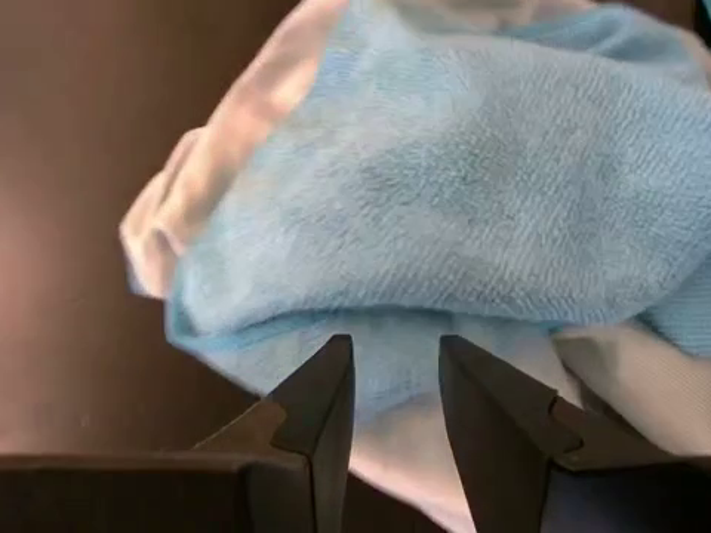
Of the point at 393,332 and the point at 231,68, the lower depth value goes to the point at 393,332.
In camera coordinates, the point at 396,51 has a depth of 154 mm.
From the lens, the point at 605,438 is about 61 mm away.
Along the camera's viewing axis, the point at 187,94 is 237 mm out.
